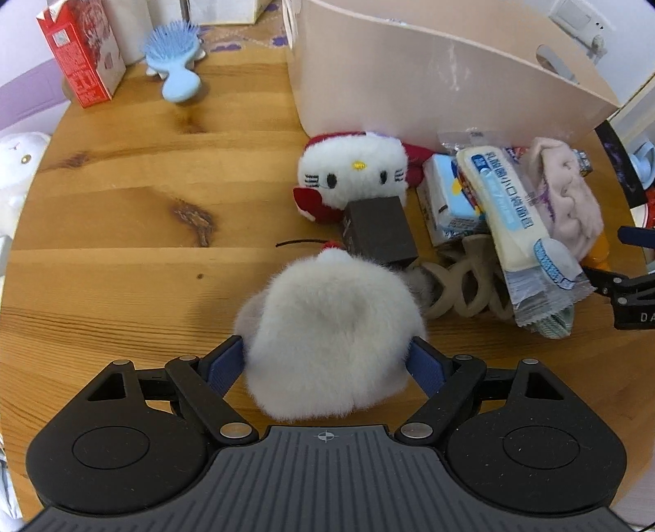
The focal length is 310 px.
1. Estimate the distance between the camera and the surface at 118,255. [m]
Its depth is about 0.170 meters.
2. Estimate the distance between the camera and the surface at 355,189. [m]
Its depth is about 0.165 meters.
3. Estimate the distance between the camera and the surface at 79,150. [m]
Its depth is about 0.188 meters.
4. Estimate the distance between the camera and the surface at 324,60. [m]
Its depth is about 0.136 meters.
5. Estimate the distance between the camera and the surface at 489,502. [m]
Its depth is about 0.038 meters.
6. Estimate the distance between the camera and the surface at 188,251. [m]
Its depth is about 0.177 meters.
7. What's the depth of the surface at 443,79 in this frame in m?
Its depth is about 0.133 meters.
